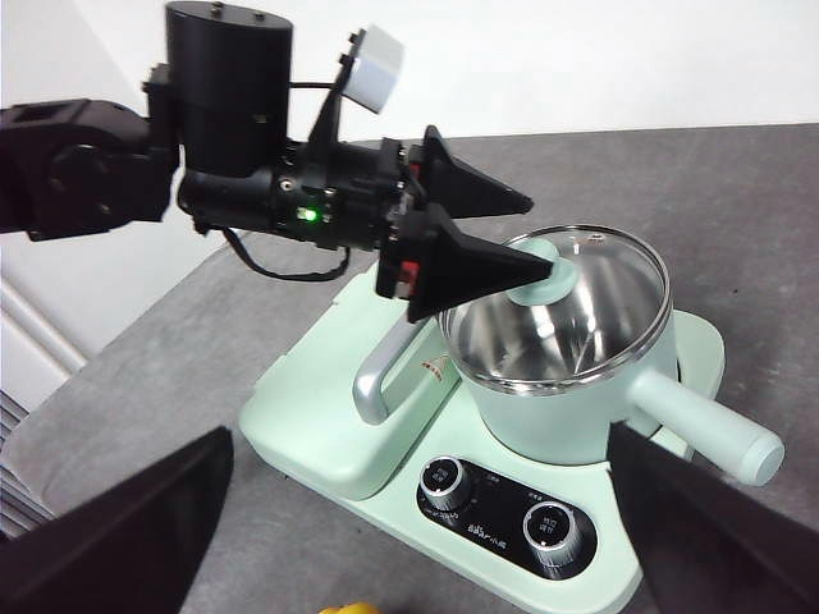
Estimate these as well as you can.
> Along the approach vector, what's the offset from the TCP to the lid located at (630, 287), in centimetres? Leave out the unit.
27.3
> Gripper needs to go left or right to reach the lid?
right
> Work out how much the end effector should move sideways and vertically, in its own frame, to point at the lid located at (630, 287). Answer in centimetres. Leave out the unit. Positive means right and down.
(14.5, 6.1)
